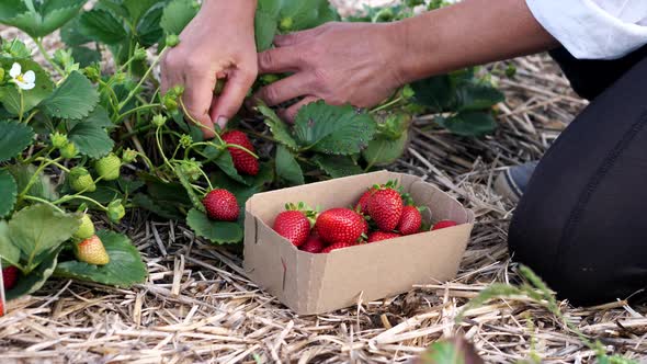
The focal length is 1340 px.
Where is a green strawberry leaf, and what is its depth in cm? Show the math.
Location: (112, 271)
Opposite edges: (54, 272), (140, 259)
Size in the image = sqrt((140 - 54)^2 + (272 - 259)^2) = 87 px
Actual size: about 7.1 cm
Depth = focal length * actual size / size in the image = 1340 * 7.1 / 87 = 109.4 cm
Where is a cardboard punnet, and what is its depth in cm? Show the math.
Location: (356, 261)
Opposite edges: (245, 257), (468, 237)
Size in the image = sqrt((468 - 245)^2 + (257 - 237)^2) = 224 px
Actual size: about 18.7 cm
Depth = focal length * actual size / size in the image = 1340 * 18.7 / 224 = 111.9 cm
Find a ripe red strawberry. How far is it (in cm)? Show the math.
Location: (340, 225)
Opposite edges: (315, 225), (363, 226)
Size in the image = sqrt((363 - 315)^2 + (226 - 225)^2) = 48 px
Actual size: about 4.0 cm
Depth = focal length * actual size / size in the image = 1340 * 4.0 / 48 = 111.7 cm
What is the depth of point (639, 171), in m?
1.137
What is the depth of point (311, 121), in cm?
123.5
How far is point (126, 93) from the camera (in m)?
1.233
